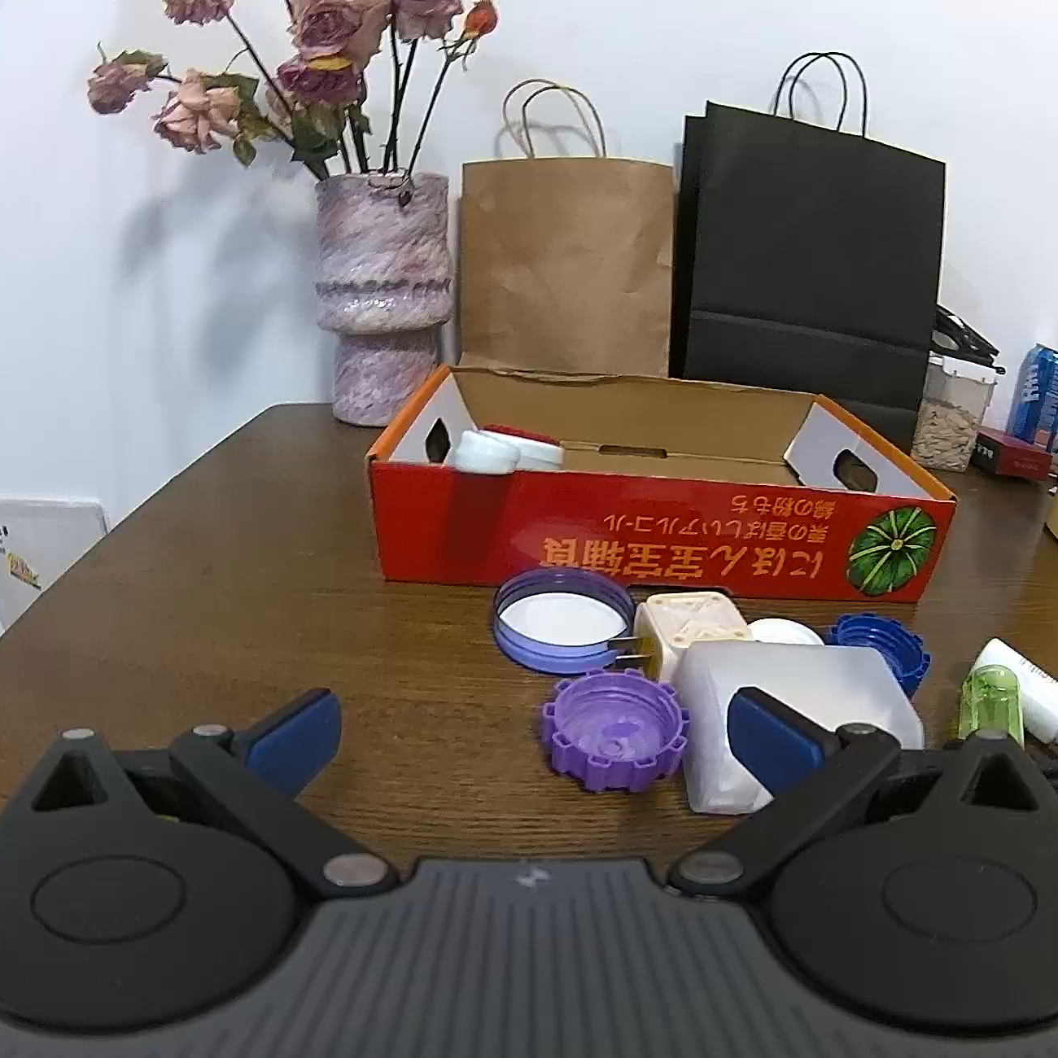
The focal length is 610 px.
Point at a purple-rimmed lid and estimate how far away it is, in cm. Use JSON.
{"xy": [613, 729], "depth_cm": 21.4}
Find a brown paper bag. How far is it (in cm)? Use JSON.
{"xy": [568, 244], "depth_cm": 52.0}
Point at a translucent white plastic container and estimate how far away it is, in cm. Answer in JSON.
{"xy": [956, 391], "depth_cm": 51.3}
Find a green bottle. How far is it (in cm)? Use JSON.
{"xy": [988, 696], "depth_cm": 21.1}
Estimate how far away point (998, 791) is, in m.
0.072
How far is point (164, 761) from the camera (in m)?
0.082
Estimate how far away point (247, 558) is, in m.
0.341
